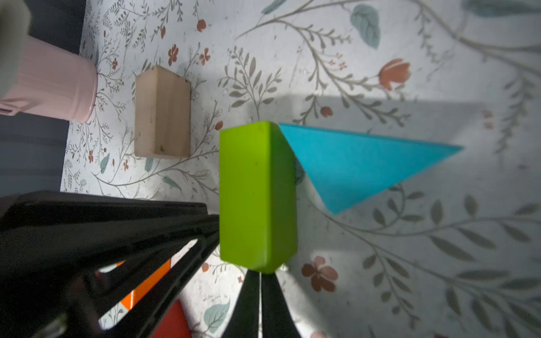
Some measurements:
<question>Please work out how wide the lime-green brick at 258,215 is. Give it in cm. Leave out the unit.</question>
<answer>3.8</answer>
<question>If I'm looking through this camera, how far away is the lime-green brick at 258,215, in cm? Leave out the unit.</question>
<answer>8.3</answer>
